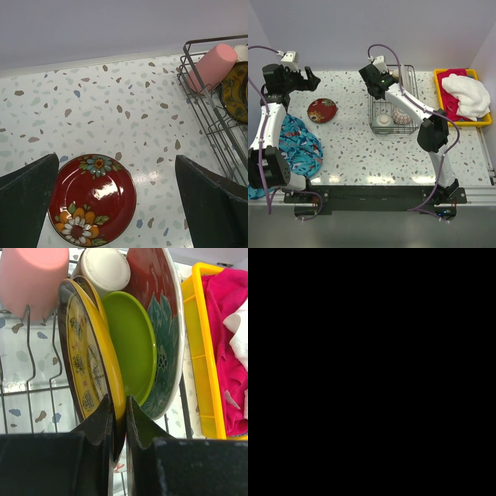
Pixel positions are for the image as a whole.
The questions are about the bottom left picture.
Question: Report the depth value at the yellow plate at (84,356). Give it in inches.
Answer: around 8.0in

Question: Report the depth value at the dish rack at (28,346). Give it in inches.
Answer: around 11.7in

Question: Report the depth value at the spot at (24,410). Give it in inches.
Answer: around 11.2in

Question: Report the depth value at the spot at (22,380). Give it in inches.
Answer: around 11.4in

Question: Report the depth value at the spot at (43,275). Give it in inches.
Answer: around 8.0in

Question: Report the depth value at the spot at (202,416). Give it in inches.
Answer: around 16.9in

